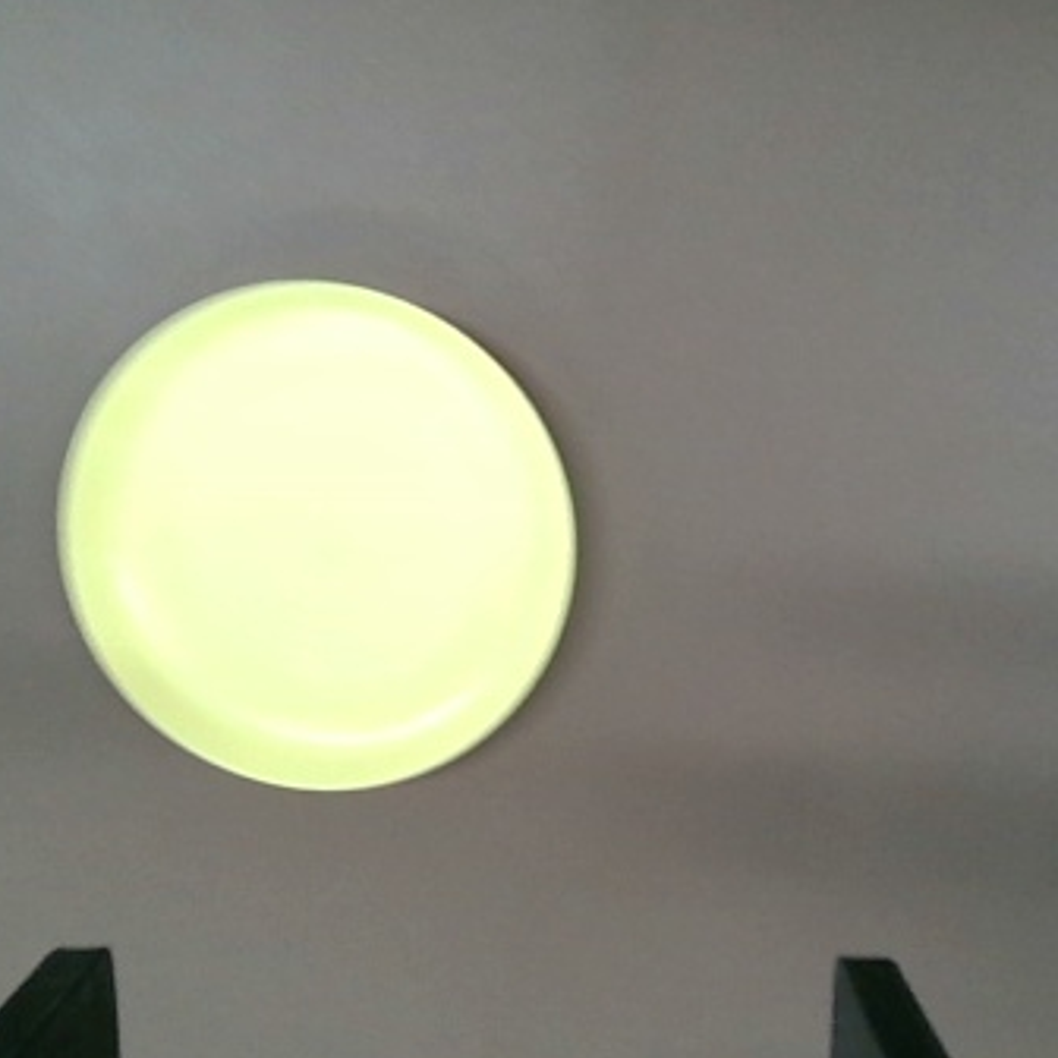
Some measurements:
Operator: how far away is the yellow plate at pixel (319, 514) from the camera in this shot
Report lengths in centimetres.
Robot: 45.3 centimetres
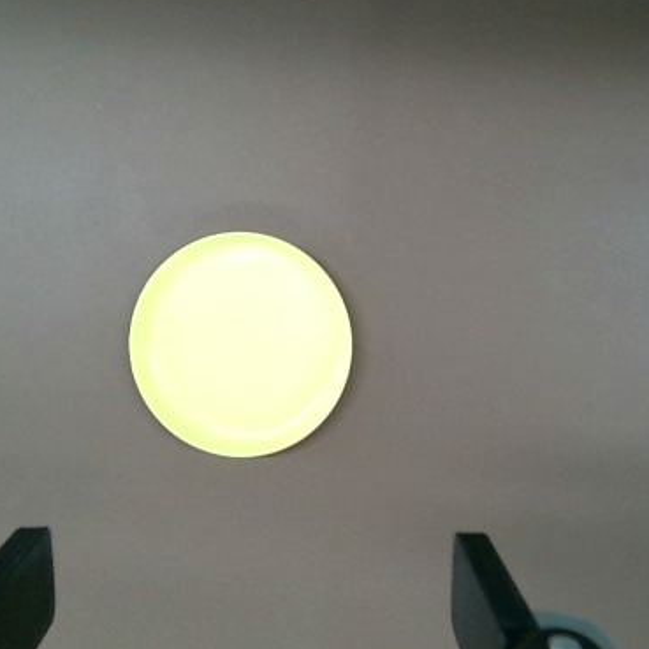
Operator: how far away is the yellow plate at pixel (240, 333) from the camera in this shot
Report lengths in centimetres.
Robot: 57.5 centimetres
